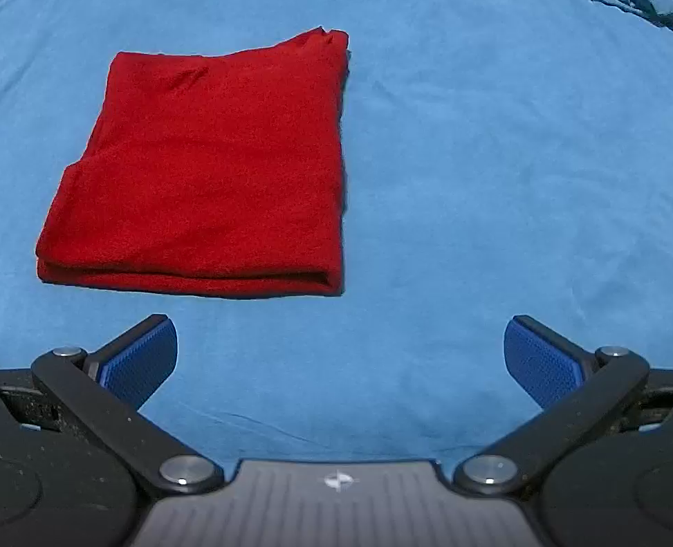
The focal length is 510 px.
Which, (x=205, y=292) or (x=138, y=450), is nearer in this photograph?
(x=138, y=450)

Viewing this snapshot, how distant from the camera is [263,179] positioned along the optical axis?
347 mm

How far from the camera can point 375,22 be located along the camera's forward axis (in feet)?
1.71

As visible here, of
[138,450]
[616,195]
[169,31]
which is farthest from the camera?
[169,31]

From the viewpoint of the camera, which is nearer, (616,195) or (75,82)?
(616,195)

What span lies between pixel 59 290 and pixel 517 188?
13.59 inches

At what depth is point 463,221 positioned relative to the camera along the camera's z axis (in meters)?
0.36

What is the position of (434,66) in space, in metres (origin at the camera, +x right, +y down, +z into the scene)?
(0.096, -0.200, 0.466)

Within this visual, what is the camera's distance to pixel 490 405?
281 mm

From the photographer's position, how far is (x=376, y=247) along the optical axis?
34.4 centimetres

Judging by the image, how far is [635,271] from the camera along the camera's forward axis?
1.068 feet

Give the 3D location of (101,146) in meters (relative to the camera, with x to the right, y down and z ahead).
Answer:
(-0.189, -0.098, 0.374)

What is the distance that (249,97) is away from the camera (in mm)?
399

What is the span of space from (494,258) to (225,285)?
0.18 meters

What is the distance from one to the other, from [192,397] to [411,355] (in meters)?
0.13

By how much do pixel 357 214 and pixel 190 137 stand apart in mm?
142

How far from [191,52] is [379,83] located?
0.21 meters

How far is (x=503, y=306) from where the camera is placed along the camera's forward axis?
317 mm

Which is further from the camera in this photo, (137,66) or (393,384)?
(137,66)

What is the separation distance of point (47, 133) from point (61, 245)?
175 mm

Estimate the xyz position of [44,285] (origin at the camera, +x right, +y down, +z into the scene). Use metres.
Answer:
(-0.209, 0.014, 0.329)

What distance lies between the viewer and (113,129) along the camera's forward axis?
0.38m

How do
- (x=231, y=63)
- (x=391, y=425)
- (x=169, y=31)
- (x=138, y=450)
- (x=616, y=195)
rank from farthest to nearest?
(x=169, y=31) → (x=231, y=63) → (x=616, y=195) → (x=391, y=425) → (x=138, y=450)
